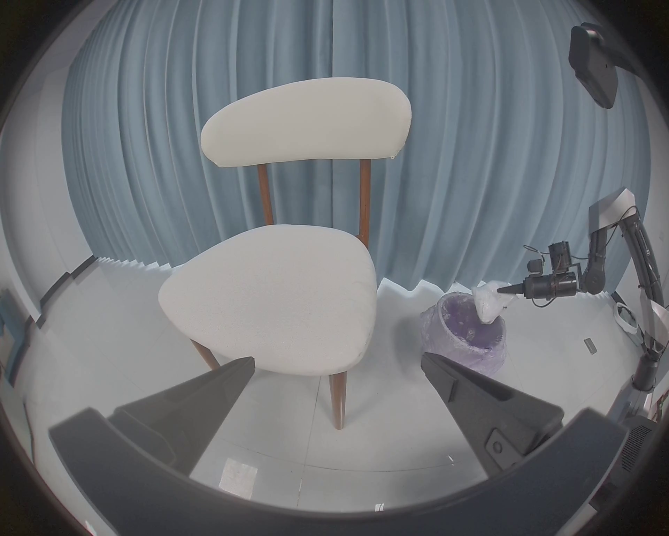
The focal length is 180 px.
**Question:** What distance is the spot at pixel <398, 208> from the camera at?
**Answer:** 72 cm.

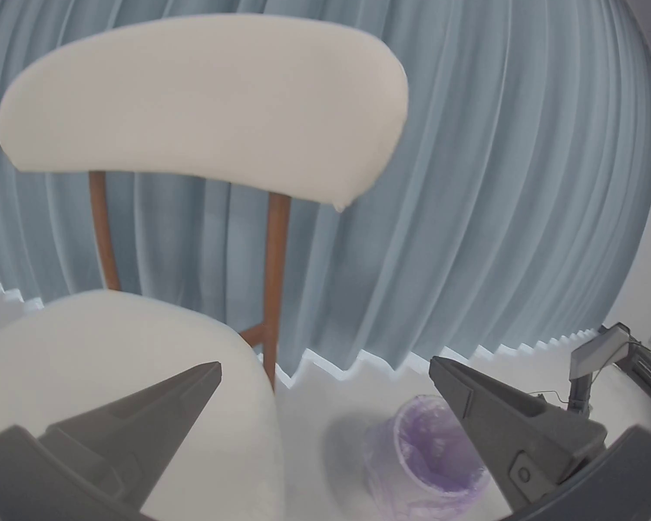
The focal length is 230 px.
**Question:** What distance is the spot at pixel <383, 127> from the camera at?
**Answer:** 12 cm.

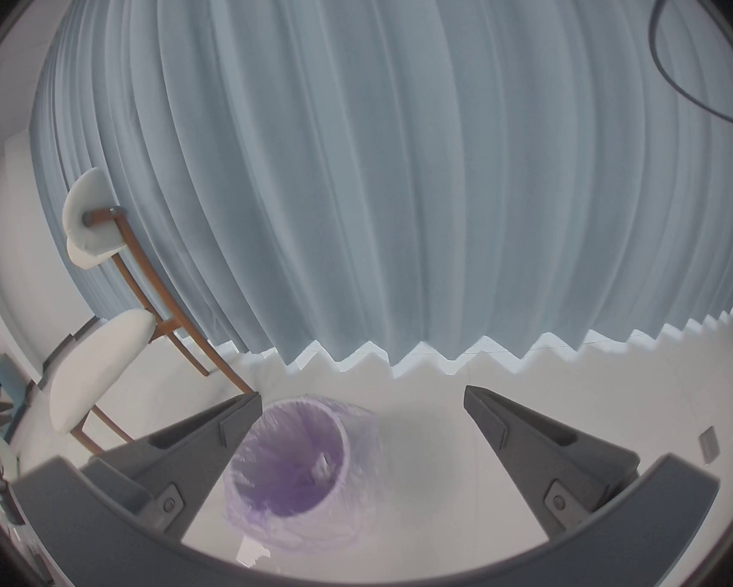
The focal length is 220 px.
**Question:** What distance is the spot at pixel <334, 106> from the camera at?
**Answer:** 30 cm.

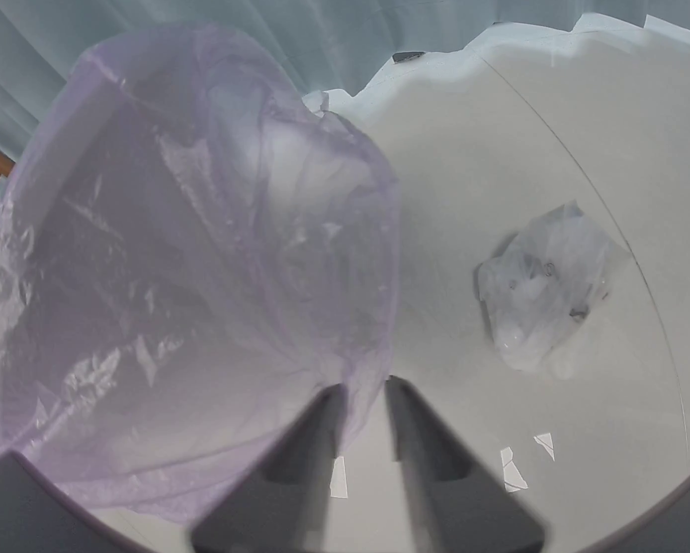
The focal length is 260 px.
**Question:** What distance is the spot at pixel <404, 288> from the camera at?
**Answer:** 24 cm.

